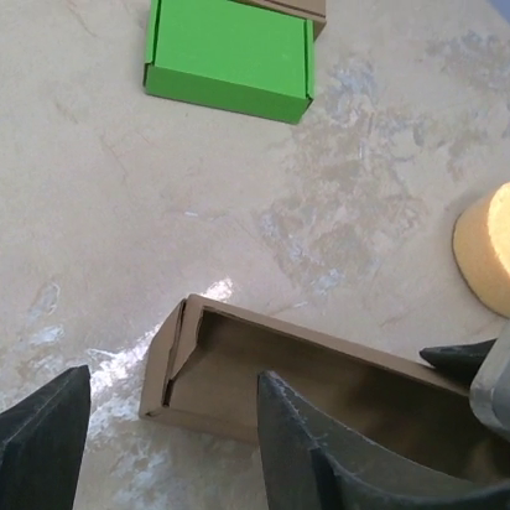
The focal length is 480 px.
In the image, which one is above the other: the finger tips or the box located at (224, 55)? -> the box located at (224, 55)
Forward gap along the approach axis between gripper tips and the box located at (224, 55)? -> 29.5 centimetres
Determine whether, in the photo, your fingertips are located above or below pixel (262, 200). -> below
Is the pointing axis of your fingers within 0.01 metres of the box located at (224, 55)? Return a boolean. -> false
